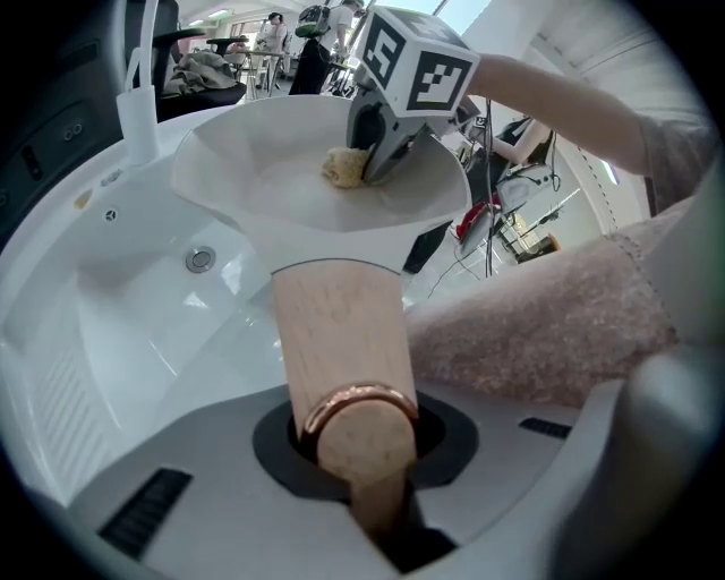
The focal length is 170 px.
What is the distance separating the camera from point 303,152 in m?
0.226

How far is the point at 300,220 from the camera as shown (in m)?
0.183

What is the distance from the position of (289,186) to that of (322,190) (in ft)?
0.148

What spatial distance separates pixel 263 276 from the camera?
0.280m

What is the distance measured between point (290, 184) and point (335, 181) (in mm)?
62

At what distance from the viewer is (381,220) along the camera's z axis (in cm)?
21.3

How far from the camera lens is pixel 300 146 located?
22.3 cm

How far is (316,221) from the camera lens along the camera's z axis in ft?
0.618

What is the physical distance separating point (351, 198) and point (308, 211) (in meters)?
0.063

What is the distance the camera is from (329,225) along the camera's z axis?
7.50 inches

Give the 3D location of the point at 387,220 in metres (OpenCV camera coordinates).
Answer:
(0.033, -0.091, 0.215)

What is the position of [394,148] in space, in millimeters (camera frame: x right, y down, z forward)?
(36, -158, 159)

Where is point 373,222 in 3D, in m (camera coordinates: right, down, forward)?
(0.013, -0.084, 0.208)

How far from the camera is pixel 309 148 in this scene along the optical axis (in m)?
0.229

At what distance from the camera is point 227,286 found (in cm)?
25.1
